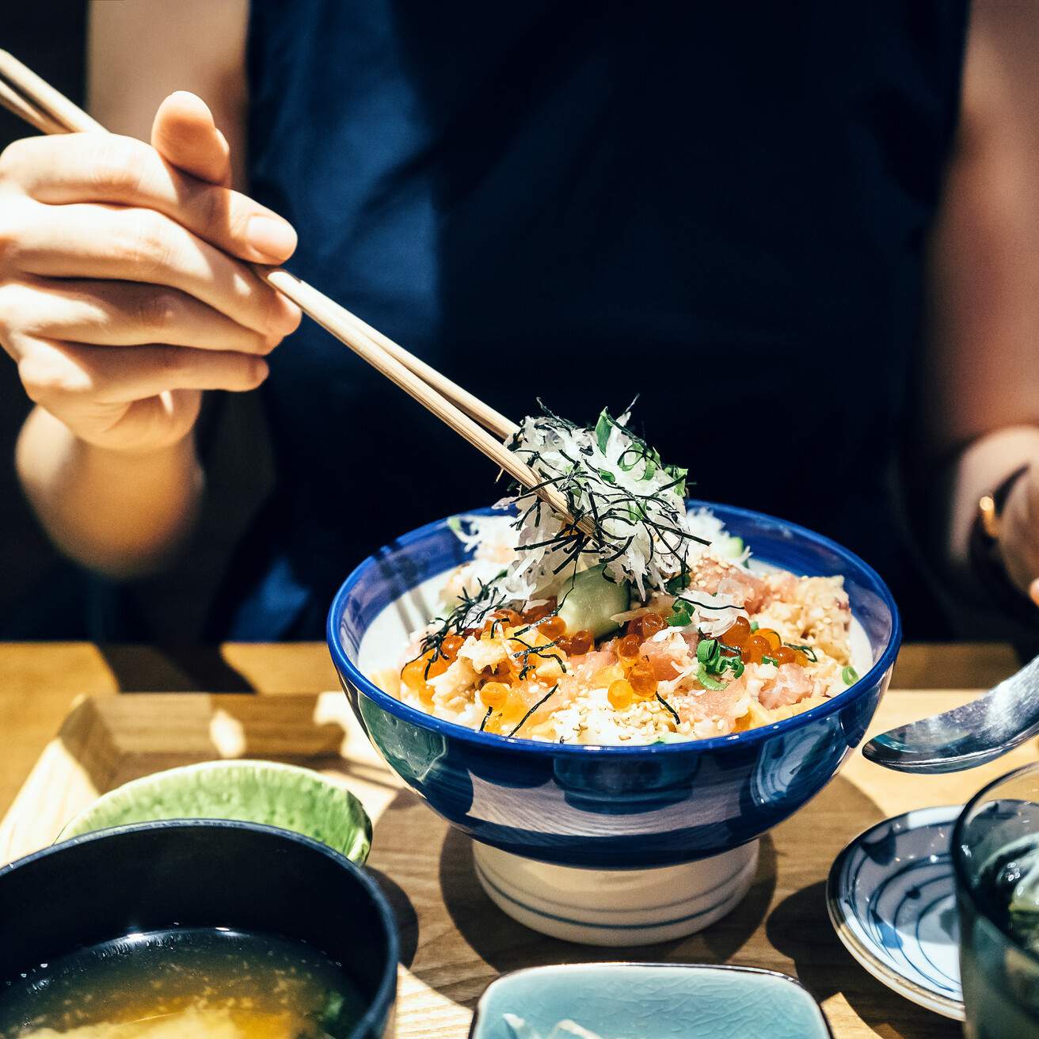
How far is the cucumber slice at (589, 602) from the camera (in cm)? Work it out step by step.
Edges: (594, 567), (594, 638)
Real size ≈ 2.2 cm
Size in the image = 638 - 567 = 71 px
Focal length ≈ 1650 px
Distance = focal length × real size / size in the image = 1650 × 2.2 / 71 = 51.1 cm
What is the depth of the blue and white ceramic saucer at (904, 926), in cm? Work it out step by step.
Edges: (948, 805), (950, 1019)
Real size ≈ 6.2 cm
Size in the image = √((950 - 948)² + (1019 - 805)²) = 214 px
Distance = focal length × real size / size in the image = 1650 × 6.2 / 214 = 47.8 cm
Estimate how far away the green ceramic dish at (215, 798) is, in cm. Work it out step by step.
Edges: (78, 814), (372, 833)
Real size ≈ 9.3 cm
Size in the image = √((372 - 78)² + (833 - 814)²) = 295 px
Distance = focal length × real size / size in the image = 1650 × 9.3 / 295 = 52.0 cm
